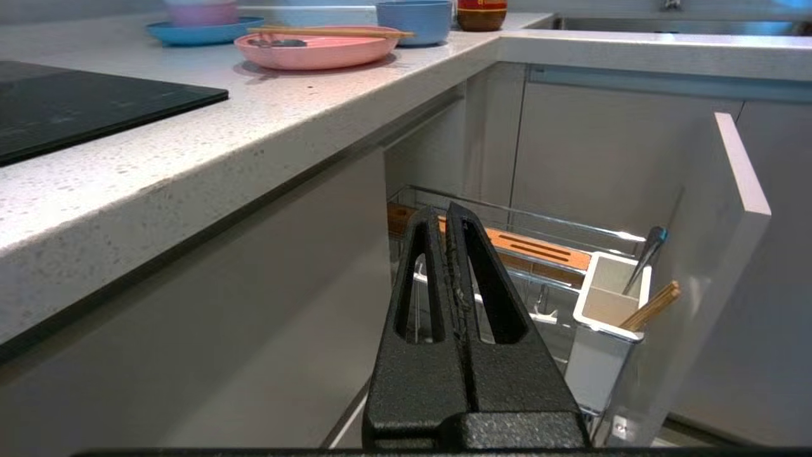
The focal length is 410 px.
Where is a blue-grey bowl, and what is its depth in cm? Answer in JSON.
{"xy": [413, 21], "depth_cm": 56.3}
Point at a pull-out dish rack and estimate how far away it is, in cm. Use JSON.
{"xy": [519, 217], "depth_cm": 83.3}
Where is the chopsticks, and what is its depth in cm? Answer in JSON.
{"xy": [330, 31], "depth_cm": 55.7}
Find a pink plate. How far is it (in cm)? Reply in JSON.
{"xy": [317, 54], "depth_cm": 44.0}
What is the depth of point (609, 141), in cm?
68.1
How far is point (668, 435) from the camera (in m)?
0.946
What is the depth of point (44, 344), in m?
0.221
